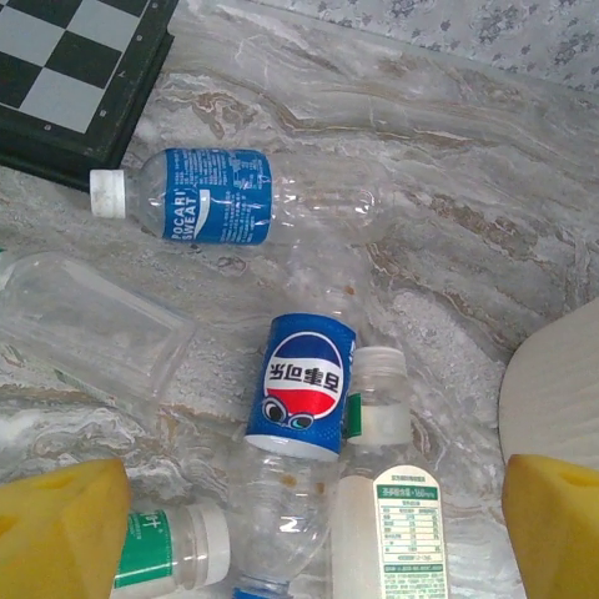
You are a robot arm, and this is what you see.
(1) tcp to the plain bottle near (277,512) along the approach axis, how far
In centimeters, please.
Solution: About 12.7 centimeters along the axis.
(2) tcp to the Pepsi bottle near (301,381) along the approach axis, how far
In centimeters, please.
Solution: About 16.5 centimeters along the axis.
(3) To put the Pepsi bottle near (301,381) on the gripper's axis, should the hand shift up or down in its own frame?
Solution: For pointing at the Pepsi bottle near (301,381), the required vertical shift in the tool frame is down.
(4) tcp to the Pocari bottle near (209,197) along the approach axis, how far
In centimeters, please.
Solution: About 23.7 centimeters along the axis.
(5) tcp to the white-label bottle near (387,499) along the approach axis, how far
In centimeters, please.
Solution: About 12.6 centimeters along the axis.
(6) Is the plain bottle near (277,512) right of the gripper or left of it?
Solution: Left, I think.
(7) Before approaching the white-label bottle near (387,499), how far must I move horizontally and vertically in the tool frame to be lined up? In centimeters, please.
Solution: Move 4.1 centimeters right and 14.2 centimeters down.
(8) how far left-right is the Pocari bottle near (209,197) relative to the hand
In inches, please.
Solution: Roughly 2.6 inches left.
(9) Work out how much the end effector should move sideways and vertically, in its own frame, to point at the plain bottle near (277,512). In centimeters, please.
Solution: The gripper should go 1.9 centimeters left and 15.4 centimeters down.
